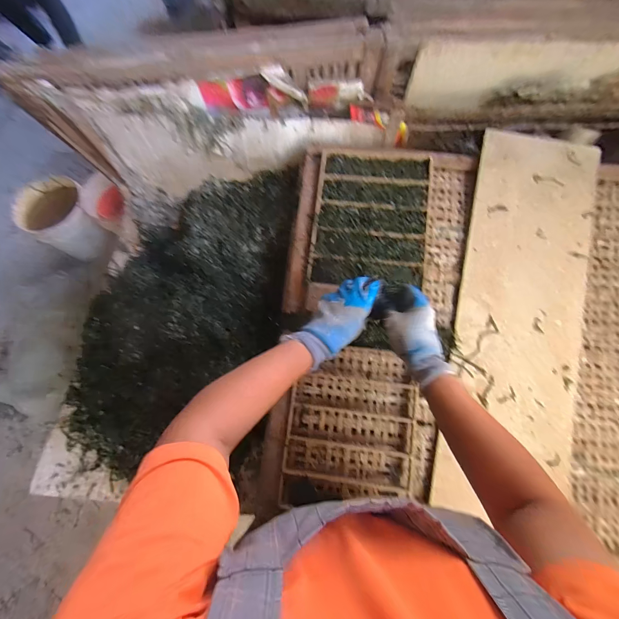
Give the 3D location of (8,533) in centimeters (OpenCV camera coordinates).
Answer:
(-120.2, 89.6, 116.6)

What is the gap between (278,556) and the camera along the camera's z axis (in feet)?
0.70

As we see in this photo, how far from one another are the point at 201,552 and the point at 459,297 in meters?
0.57

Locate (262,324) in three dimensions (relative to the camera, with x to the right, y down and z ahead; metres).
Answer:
(-0.108, 0.034, 0.670)

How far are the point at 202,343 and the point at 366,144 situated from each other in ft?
1.92

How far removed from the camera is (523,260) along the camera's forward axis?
580mm

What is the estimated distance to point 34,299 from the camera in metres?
1.27

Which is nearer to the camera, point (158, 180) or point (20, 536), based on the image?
point (158, 180)

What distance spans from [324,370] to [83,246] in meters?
1.38

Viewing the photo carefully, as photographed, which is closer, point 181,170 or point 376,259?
point 376,259

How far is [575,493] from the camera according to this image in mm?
533

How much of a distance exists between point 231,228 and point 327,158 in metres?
0.28

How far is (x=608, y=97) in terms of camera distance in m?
0.60

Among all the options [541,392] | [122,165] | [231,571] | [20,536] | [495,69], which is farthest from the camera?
[20,536]

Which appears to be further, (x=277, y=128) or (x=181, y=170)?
(x=181, y=170)

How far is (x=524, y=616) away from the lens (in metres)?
0.18

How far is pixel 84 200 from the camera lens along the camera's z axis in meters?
1.32

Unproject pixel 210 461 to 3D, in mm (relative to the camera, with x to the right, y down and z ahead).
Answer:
(-91, 140, 269)

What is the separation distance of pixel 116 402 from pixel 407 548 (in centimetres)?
56.7

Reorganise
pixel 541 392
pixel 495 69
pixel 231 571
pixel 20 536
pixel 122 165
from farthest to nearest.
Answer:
pixel 20 536
pixel 122 165
pixel 495 69
pixel 541 392
pixel 231 571

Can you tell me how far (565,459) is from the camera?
0.54 metres

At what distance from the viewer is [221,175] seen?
2.647 feet

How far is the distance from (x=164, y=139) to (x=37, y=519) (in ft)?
5.18
